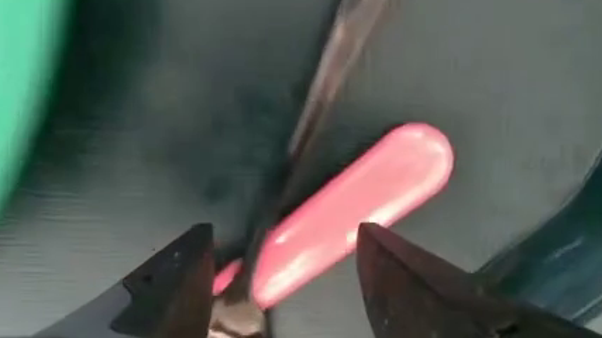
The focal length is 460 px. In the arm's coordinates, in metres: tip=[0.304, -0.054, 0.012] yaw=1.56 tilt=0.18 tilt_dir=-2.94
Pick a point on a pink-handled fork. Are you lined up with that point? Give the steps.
Pink-handled fork: at (351, 209)
Where the gripper would land: (288, 230)
Error right in the image ≈ 0.017 m
Error up in the image ≈ 0.006 m
Image right, in the arm's axes = (cos(yaw), sin(yaw)) = (cos(1.56), sin(1.56)) = (0.011, 1.000)
Image up, in the arm's axes = (-sin(yaw), cos(yaw)) = (-1.000, 0.011)
Move = error right × image right + error up × image up = 0.017 × (0.011, 1.000) + 0.006 × (-1.000, 0.011) = (-0.006, 0.017) m
Target = tip + move = (0.304, -0.054) + (-0.006, 0.017) = (0.298, -0.037) m
Length of the move = √((-0.006)² + 0.017²) = 0.018 m
Lined up (within 0.02 m)? 0.018 < 0.02, so yes
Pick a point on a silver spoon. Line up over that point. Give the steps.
Silver spoon: at (351, 11)
Where the gripper would land: (288, 230)
Error right in the image ≈ 0.016 m
Error up in the image ≈ 0.057 m
Image right, in the arm's axes = (cos(yaw), sin(yaw)) = (cos(1.56), sin(1.56)) = (0.011, 1.000)
Image up, in the arm's axes = (-sin(yaw), cos(yaw)) = (-1.000, 0.011)
Move = error right × image right + error up × image up = 0.016 × (0.011, 1.000) + 0.057 × (-1.000, 0.011) = (-0.057, 0.017) m
Target = tip + move = (0.304, -0.054) + (-0.057, 0.017) = (0.247, -0.037) m
Length of the move = √((-0.057)² + 0.017²) = 0.059 m
Lined up before moving (within 0.02 m)? 0.059 ≥ 0.02, so no
